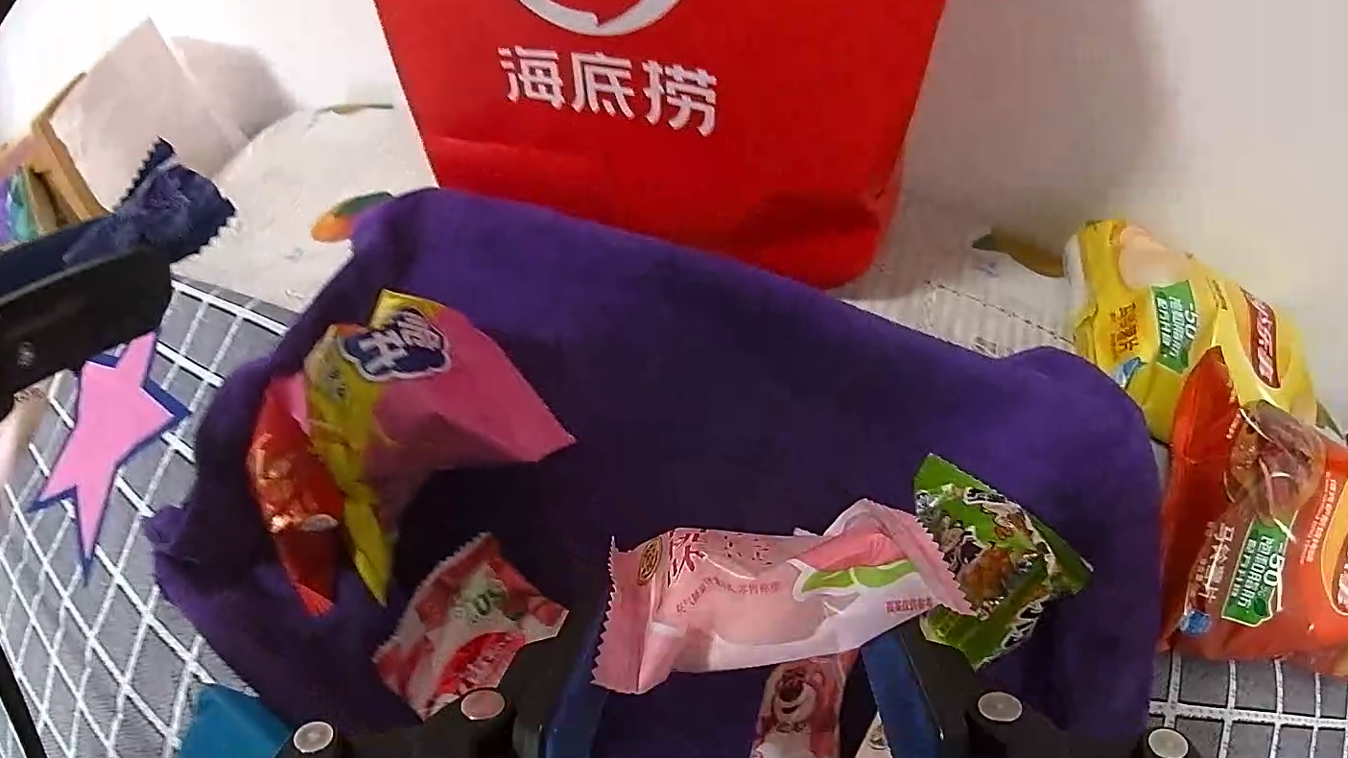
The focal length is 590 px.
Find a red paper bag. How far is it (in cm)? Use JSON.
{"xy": [658, 11], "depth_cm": 15.0}
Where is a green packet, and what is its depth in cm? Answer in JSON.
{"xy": [1009, 561], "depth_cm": 14.0}
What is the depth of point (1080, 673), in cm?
15.6
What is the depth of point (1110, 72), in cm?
20.7
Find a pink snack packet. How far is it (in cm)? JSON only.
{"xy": [700, 601], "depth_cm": 10.2}
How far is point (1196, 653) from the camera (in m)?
0.17
